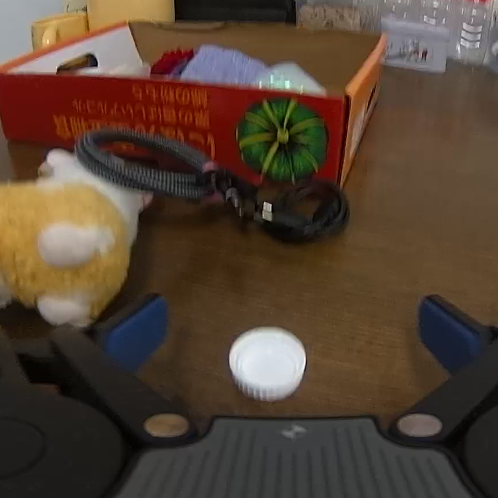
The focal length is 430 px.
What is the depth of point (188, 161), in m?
0.26
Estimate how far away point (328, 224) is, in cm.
24.2
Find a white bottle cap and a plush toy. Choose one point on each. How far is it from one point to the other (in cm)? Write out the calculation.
White bottle cap: at (267, 362), depth ≈ 16.2 cm
Plush toy: at (28, 243), depth ≈ 14.7 cm
Offset across the image ≈ 10.6 cm
Depth offset = 16.2 - 14.7 = 1.5 cm
Distance = √(offset across the image² + depth offset²) = √(10.6² + 1.5²) = 10.7 cm
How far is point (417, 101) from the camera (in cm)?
46.2
